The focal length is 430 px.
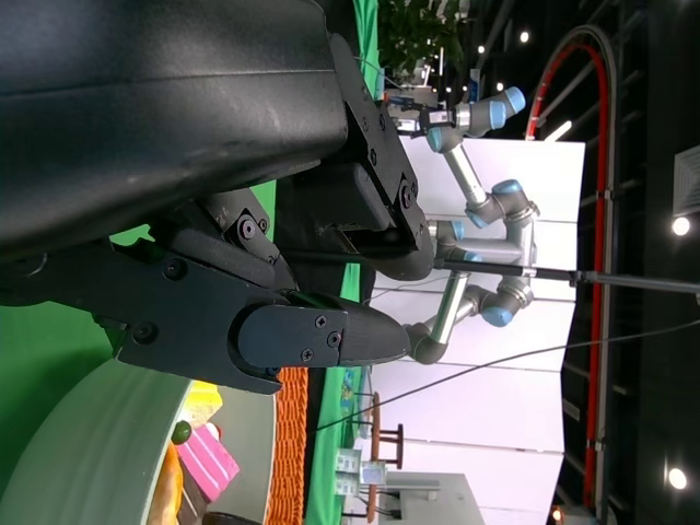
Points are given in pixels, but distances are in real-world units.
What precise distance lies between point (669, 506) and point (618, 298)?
2.065 meters

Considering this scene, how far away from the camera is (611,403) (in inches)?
174.52

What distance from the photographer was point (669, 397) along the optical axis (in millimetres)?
3542

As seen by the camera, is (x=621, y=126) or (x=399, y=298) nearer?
(x=399, y=298)

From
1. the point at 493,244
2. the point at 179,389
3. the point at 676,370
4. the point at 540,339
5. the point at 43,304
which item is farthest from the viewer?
the point at 676,370

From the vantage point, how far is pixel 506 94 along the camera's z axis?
48.93 inches

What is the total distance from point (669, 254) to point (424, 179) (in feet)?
8.593

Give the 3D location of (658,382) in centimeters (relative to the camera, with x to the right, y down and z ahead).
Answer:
(263.2, 103.6, 368.9)

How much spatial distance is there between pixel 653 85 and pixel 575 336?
313.9 cm

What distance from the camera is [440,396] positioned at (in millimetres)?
2231

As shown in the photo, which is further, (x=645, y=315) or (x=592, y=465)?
(x=592, y=465)

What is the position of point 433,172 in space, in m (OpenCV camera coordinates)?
(0.386, -0.457, 2.157)

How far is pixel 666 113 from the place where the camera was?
12.085 ft

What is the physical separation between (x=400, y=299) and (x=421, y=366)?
397 millimetres

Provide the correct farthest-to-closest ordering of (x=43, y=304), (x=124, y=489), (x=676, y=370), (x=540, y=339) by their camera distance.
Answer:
(x=676, y=370) → (x=540, y=339) → (x=43, y=304) → (x=124, y=489)

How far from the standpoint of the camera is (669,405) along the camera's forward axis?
3534mm

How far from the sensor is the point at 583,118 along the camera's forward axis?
17.321ft

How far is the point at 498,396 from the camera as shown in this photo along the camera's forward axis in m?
2.226

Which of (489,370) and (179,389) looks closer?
(179,389)

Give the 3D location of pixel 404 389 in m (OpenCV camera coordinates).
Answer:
(0.255, 0.683, 2.314)

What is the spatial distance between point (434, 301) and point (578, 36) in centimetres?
504.5

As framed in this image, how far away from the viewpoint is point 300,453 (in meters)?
0.518

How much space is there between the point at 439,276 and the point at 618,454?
3.740 m
